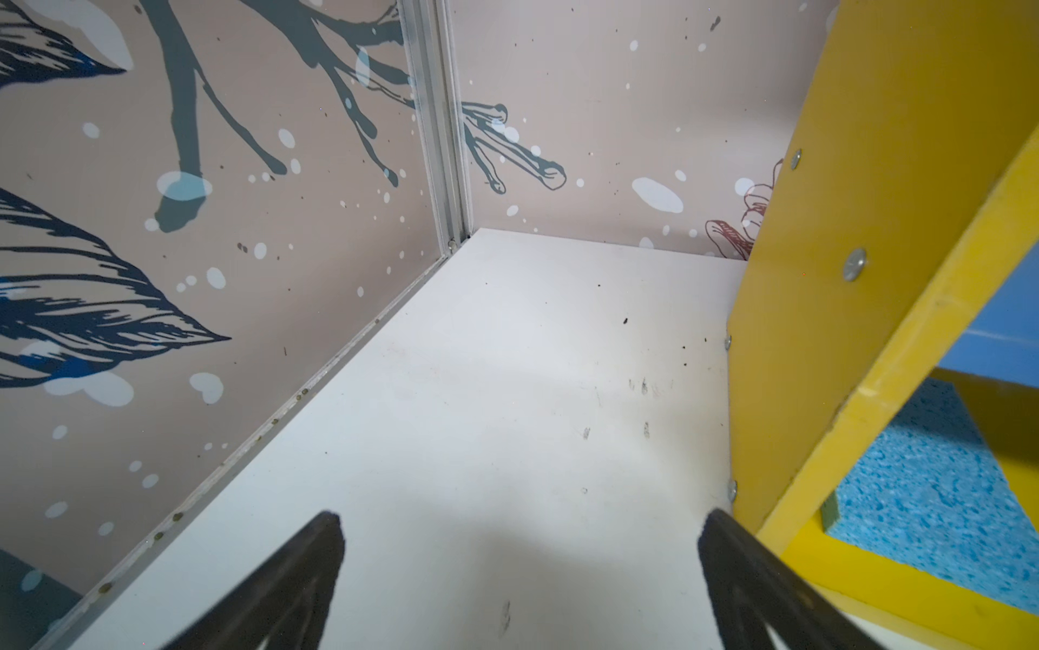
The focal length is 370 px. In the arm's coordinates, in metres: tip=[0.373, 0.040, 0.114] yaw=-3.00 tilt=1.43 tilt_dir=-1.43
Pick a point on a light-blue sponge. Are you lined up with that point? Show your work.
Light-blue sponge: at (928, 506)
Going straight down, the gripper lands: below the image
Gap right in the image ≈ 0.191 m
Gap up in the image ≈ 0.041 m
Image right, in the arm's axes = (cos(yaw), sin(yaw)) = (cos(-3.00), sin(-3.00)) = (-0.990, -0.141)
Image up, in the arm's axes = (-sin(yaw), cos(yaw)) = (0.141, -0.990)
Move = gap right × image right + gap up × image up = 0.191 × (-0.990, -0.141) + 0.041 × (0.141, -0.990) = (-0.183, -0.068) m
Goal = tip + move = (0.373, 0.040) + (-0.183, -0.068) = (0.190, -0.028) m
Distance to move = √((-0.183)² + (-0.068)²) = 0.195 m
Lined up (within 0.02 m)? 0.195 ≥ 0.02, so no
